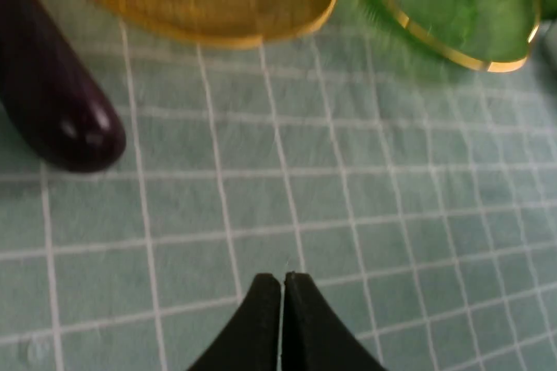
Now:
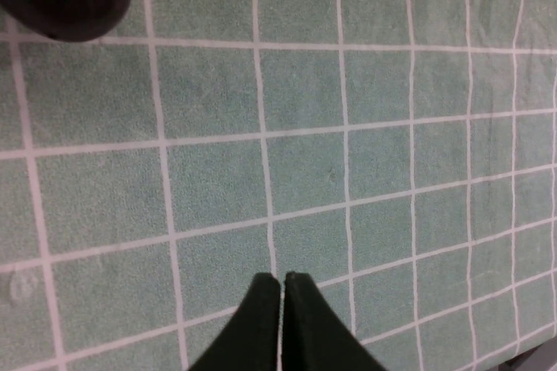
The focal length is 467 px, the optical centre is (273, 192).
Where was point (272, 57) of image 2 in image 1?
[231, 181]
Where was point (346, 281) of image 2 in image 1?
hidden
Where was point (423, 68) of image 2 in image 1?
[354, 181]
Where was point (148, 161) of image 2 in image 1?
[138, 255]
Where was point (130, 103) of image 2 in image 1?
[124, 213]
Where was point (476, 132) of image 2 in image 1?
[411, 228]
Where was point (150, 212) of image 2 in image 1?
[139, 294]
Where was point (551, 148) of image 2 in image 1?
[487, 240]
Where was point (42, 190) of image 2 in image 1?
[58, 278]
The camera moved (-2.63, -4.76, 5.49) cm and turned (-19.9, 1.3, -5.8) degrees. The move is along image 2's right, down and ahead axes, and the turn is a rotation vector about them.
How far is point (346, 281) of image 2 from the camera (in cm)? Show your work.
In image 1: hidden, so can't triangulate
Depth ≈ 24.6 cm
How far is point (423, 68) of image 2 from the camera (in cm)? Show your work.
In image 1: (354, 181)
Lens distortion: small
Corrected for the turn = (354, 181) rotated by (19.9, -1.3, 5.8) degrees = (358, 20)
Shift in x = 358 - 423 = -65 px
Pixels from centre = 358 - 273 = 85 px
Depth = (focal length * move right - pixels from centre * move ahead) / shift = (467 * (-2.63) - 85 * 5.49) / (-65) = (-1228.21 - 466.65) / (-65) = -1694.86 / (-65) = 26.1 cm
